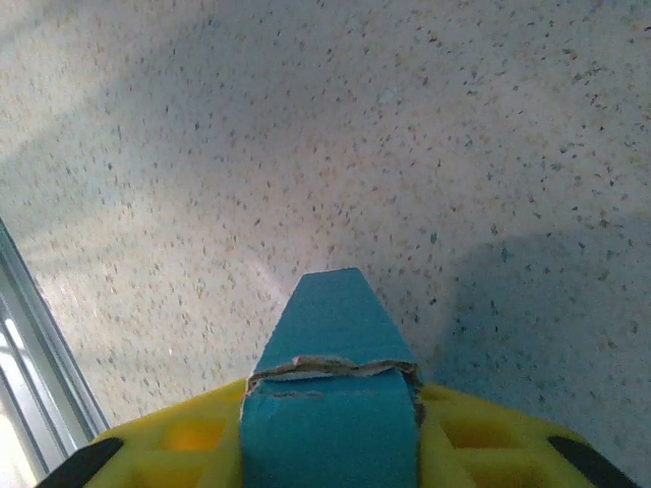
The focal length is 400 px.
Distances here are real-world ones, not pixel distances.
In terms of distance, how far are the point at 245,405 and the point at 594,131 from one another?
6.64 inches

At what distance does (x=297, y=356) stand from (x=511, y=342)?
133 mm

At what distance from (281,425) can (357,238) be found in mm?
144

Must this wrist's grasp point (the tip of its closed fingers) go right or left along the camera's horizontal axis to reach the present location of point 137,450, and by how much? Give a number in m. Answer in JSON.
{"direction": "left", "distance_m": 0.030}

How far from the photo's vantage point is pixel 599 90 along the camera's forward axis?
0.157 meters

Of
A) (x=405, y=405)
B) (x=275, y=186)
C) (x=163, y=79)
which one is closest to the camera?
(x=405, y=405)

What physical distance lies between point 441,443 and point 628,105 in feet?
0.527

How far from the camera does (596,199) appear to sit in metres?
0.158

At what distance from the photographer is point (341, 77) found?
0.661 ft

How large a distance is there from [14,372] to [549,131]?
0.407 m

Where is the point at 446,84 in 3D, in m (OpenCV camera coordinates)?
(0.054, -0.075, 0.181)

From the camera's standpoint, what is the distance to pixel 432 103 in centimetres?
18.3

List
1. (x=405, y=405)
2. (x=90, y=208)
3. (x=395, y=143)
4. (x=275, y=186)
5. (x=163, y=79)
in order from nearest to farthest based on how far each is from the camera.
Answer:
(x=405, y=405), (x=395, y=143), (x=275, y=186), (x=163, y=79), (x=90, y=208)

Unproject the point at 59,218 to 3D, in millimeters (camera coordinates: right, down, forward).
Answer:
(-201, -23, 296)

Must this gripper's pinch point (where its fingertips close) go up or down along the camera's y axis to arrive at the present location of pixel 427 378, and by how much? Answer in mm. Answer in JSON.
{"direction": "down", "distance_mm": 27}

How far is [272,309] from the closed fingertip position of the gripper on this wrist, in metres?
0.132

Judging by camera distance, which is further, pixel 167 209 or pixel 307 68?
pixel 167 209

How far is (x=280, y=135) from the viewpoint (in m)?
0.217

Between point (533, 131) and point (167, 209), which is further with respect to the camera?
point (167, 209)

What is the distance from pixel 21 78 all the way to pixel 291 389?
37.5 centimetres

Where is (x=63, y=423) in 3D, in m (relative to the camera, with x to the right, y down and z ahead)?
(-0.197, 0.131, 0.294)

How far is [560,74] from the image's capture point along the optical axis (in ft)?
0.533

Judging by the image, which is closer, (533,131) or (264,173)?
(533,131)

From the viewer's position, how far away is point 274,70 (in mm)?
217

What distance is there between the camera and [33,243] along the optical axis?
31.0 cm

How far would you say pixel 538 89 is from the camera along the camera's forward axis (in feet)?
0.544

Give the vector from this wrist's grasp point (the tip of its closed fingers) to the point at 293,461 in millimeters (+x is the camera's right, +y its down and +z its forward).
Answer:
(-7, -1, -32)
